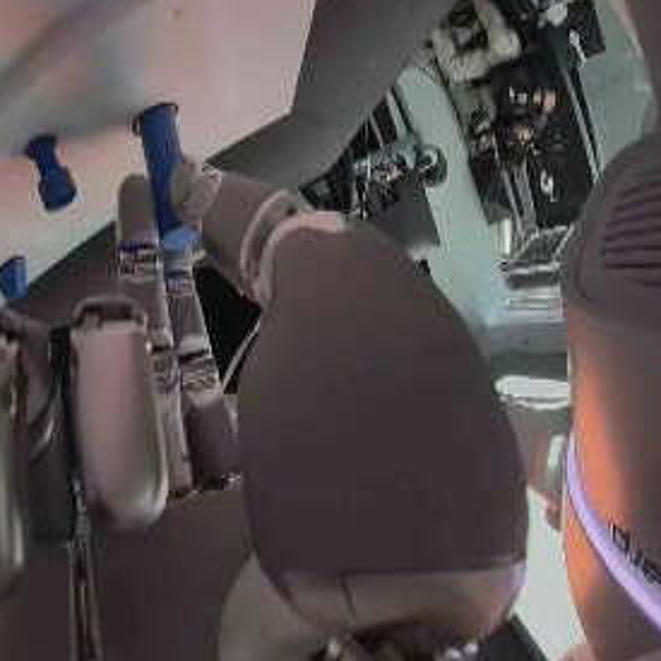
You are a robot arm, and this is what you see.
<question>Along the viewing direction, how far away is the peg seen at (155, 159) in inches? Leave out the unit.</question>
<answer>4.1</answer>
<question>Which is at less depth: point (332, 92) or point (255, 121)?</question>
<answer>point (255, 121)</answer>
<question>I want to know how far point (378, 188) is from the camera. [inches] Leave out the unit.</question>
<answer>59.8</answer>
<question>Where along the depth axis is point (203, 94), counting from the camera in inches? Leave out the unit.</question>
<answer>5.0</answer>
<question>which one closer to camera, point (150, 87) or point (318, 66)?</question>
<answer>point (150, 87)</answer>
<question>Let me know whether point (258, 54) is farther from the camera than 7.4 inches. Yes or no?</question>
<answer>no</answer>
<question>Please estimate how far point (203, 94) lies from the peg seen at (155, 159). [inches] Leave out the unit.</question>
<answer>1.8</answer>
